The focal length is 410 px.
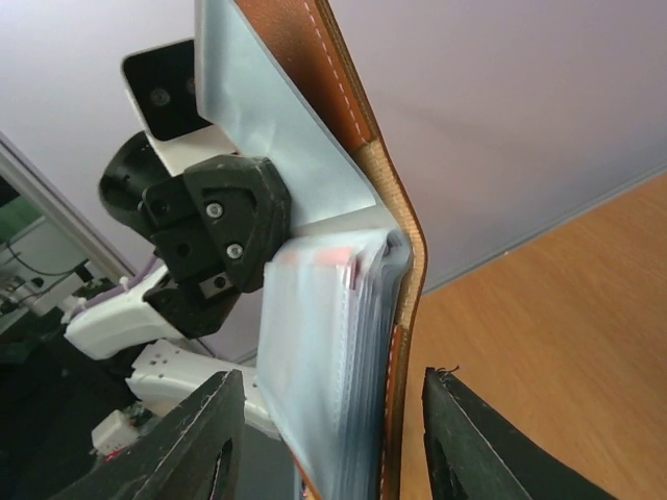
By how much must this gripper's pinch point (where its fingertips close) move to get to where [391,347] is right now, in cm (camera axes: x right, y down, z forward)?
(1.4, -1.0, 0.0)

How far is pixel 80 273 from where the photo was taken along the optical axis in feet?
2.55

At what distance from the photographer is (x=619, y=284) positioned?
0.51 meters

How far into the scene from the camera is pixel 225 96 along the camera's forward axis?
0.424 feet

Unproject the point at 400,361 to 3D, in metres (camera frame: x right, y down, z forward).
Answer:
(0.016, 0.027, 0.095)

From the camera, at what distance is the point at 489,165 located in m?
0.66

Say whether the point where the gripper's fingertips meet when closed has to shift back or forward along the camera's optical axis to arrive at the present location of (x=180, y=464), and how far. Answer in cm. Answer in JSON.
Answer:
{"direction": "back", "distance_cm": 3.7}

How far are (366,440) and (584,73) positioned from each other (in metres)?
0.70

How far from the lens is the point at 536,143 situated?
2.134ft

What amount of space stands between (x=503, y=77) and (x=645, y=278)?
1.092ft

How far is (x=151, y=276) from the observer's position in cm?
37.6

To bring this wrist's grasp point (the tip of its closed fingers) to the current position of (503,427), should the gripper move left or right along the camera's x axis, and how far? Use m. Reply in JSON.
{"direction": "right", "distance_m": 0.027}

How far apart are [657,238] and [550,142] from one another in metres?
0.21

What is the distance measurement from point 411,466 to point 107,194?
1.402ft

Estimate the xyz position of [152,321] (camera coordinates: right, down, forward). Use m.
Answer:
(-0.159, 0.067, 0.366)

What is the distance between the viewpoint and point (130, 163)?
261 mm

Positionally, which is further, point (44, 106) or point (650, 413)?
point (44, 106)

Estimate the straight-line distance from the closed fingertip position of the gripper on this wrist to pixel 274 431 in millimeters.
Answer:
391

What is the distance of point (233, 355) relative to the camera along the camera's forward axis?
0.82m

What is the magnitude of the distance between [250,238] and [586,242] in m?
0.59

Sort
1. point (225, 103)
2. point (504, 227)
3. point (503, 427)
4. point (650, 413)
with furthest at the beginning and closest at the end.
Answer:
point (504, 227), point (650, 413), point (225, 103), point (503, 427)

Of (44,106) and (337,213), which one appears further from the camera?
(44,106)

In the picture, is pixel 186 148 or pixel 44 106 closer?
pixel 186 148

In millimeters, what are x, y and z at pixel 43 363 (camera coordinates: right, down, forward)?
(-2828, 1143, 3991)

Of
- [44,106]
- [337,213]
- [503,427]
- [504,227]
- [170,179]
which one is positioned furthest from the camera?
[504,227]

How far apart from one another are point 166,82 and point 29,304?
29.53 inches

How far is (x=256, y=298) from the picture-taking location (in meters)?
0.76
